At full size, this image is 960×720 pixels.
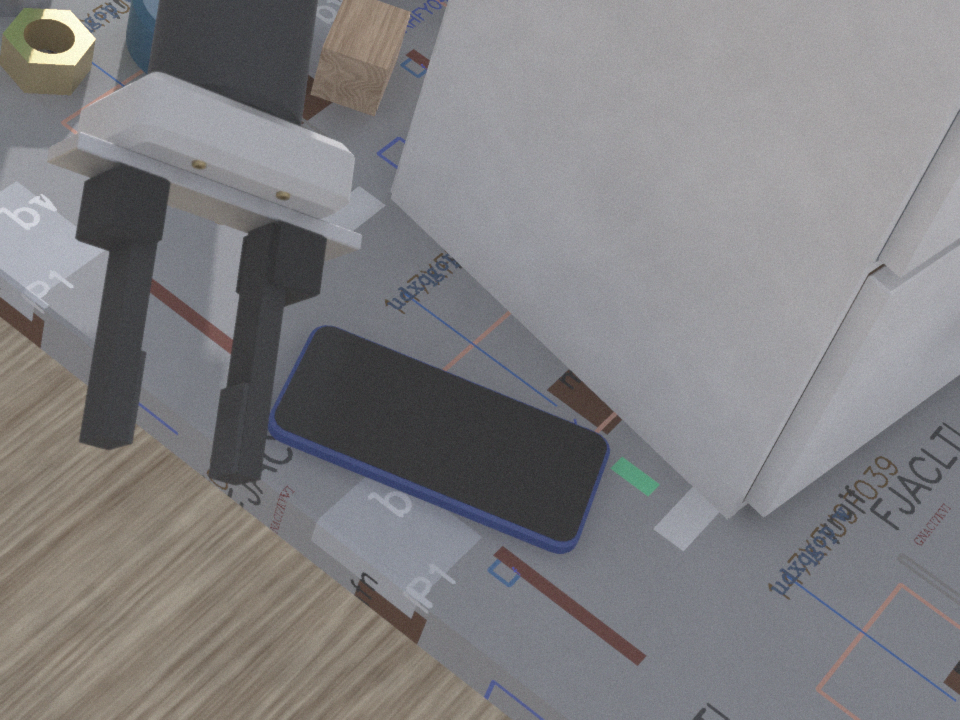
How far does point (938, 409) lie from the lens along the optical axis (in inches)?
43.40

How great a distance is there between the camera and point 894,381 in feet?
3.342

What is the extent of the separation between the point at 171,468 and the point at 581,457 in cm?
83.4

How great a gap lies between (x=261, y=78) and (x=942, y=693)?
0.432 metres

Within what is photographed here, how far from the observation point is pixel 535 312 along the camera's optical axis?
106.1 centimetres

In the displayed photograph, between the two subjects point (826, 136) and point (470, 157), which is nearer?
point (826, 136)

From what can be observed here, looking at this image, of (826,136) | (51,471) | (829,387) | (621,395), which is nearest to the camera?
(826,136)

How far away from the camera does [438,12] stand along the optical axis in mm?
1202

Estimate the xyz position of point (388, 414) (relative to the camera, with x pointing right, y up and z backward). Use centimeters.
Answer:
(-4.1, -2.4, -100.6)

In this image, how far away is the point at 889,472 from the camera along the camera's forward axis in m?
1.068

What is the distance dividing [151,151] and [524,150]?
30.0 cm

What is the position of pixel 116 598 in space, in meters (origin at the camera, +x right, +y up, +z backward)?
(-0.275, -0.180, -1.707)

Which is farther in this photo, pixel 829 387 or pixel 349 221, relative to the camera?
pixel 349 221

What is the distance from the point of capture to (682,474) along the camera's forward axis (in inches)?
40.73

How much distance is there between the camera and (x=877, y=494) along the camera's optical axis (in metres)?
1.057

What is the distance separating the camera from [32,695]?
5.373ft

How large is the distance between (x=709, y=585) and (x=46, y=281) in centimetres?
32.7
